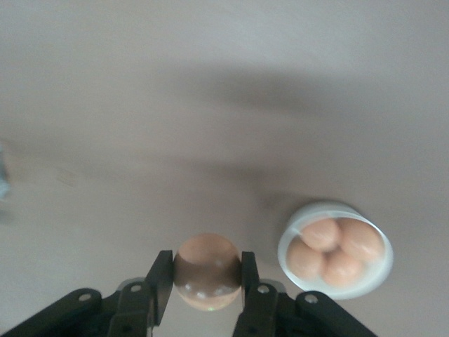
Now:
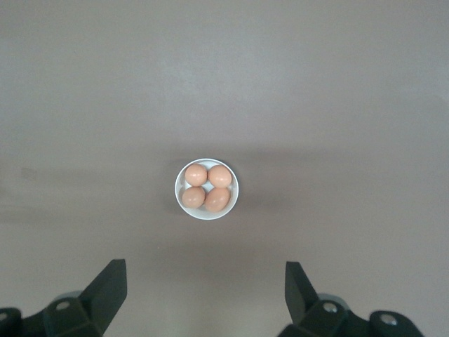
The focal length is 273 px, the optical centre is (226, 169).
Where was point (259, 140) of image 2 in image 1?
[435, 184]
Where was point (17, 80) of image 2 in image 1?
[44, 31]
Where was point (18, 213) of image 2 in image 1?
[50, 222]
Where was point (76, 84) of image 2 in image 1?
[137, 48]
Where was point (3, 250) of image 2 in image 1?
[33, 258]
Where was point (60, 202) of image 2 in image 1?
[104, 218]
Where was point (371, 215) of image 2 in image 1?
out of view
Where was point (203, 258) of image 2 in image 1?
hidden
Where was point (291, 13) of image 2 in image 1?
out of view
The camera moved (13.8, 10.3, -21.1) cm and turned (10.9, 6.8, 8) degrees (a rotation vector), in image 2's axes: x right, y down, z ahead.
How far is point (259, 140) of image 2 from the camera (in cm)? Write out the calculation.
Match in image 1: (435, 184)
Lens distortion: small
Corrected for the turn = (435, 184) rotated by (-10.9, -6.8, -8) degrees = (394, 208)
Parallax in x = 394 - 259 = 135 px
Pixels from centre = 394 - 226 = 168 px
Depth = (focal length * move right - pixels from centre * move ahead) / parallax = (273 * 13.8 - 168 * (-21.1)) / 135 = (3767.4 - (-3544.8)) / 135 = 7312.2 / 135 = 54.2 cm
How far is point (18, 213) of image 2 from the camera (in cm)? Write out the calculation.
Match in image 1: (50, 222)
Lens distortion: small
Corrected for the turn = (50, 222) rotated by (-10.9, -6.8, -8) degrees = (0, 318)
Parallax in y = 318 - 213 = 105 px
Pixels from centre = 318 - 169 = 149 px
Depth = (focal length * move down - pixels from centre * move ahead) / parallax = (273 * 10.3 - 149 * (-21.1)) / 105 = (2811.9 - (-3143.9)) / 105 = 5955.8 / 105 = 56.7 cm
